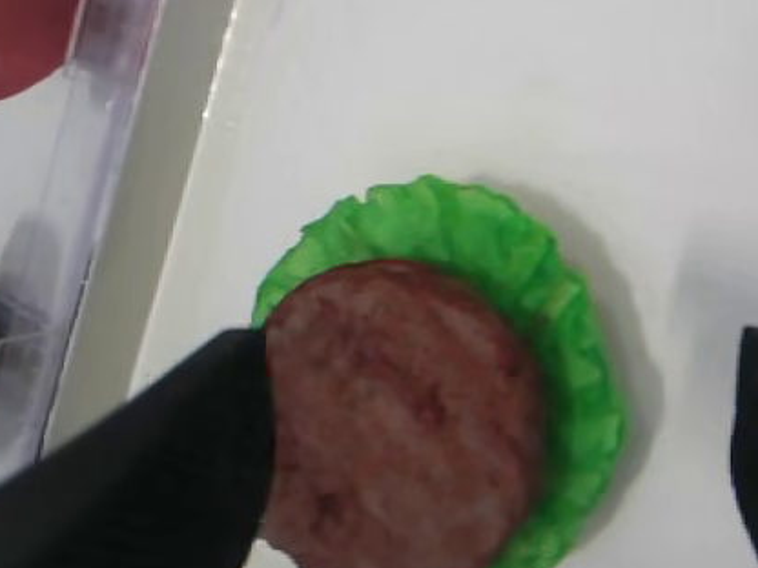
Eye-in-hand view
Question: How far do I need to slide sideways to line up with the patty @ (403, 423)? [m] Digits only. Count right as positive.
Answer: -0.023

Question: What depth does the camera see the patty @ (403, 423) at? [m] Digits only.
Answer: 0.215

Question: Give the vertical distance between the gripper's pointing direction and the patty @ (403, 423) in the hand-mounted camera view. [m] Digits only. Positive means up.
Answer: -0.060

